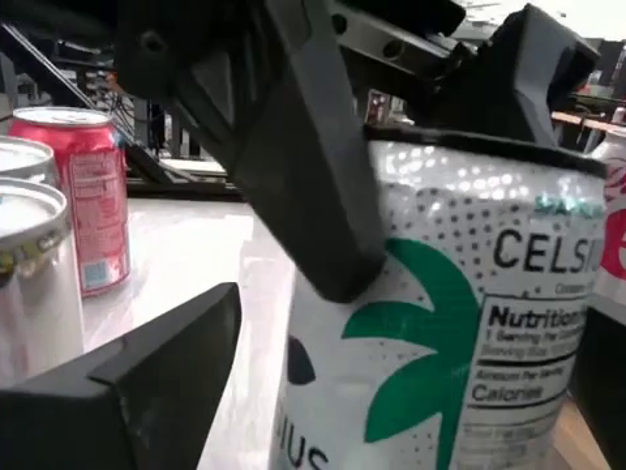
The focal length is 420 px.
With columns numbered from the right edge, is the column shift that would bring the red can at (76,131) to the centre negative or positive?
negative
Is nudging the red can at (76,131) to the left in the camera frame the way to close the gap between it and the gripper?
no
